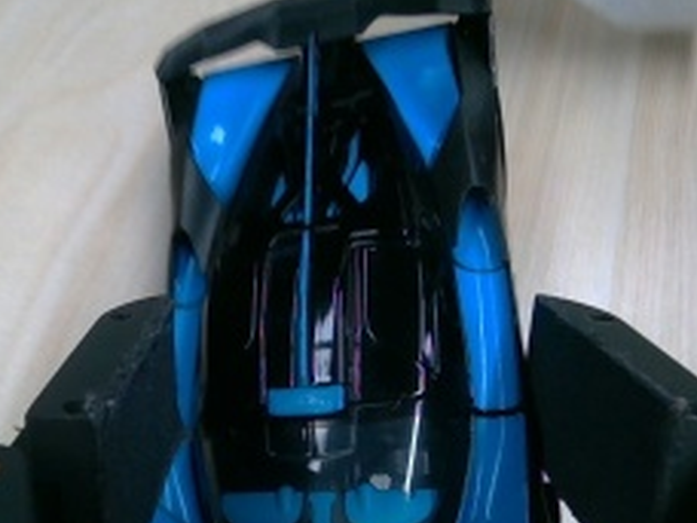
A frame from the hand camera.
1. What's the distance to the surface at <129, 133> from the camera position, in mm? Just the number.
168
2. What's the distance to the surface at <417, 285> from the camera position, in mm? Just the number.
96
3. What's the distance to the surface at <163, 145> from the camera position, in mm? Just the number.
167
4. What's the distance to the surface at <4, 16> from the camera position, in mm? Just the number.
185
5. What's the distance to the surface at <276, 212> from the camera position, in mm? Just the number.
101
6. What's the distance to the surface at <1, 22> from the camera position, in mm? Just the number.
183
